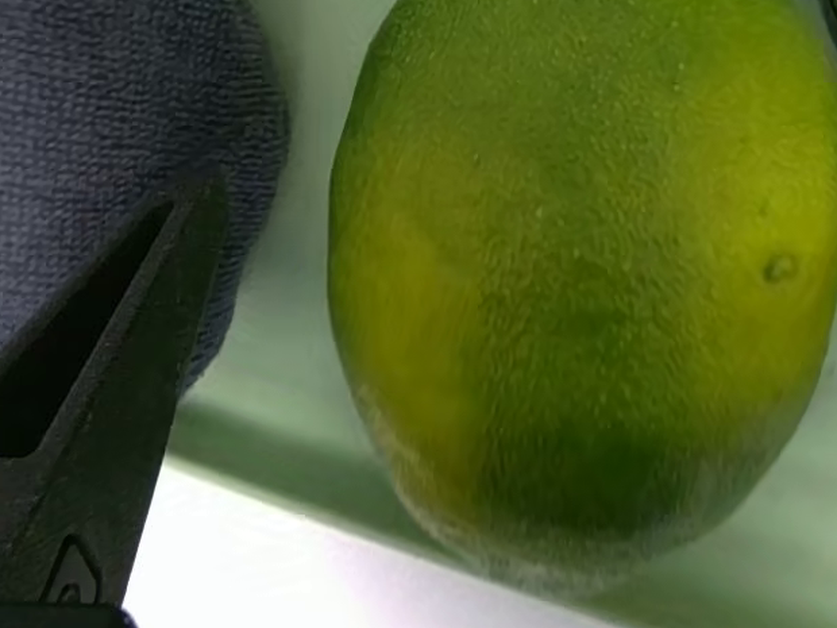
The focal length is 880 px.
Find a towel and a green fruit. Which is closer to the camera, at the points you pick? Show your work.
Towel: at (19, 69), depth: about 11.0 cm
Green fruit: at (594, 200), depth: about 8.6 cm
Comparison: 8.6 < 11.0
Answer: green fruit
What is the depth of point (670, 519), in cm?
9.4
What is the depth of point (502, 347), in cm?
8.9
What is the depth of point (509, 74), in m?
0.088
